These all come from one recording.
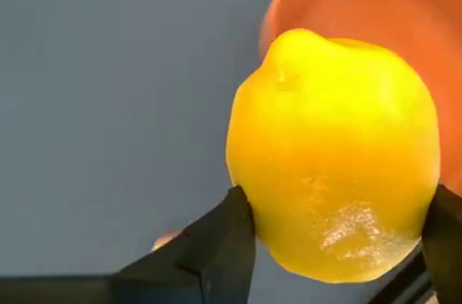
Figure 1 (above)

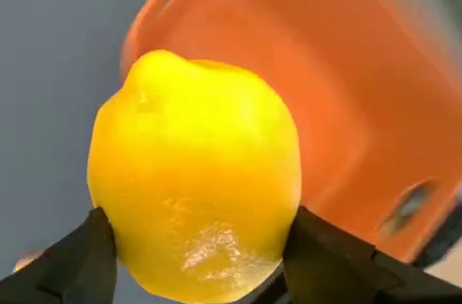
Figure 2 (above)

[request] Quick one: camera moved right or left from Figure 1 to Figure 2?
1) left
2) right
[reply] 2
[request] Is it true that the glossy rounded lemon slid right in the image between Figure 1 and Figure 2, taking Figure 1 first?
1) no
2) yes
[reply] 1
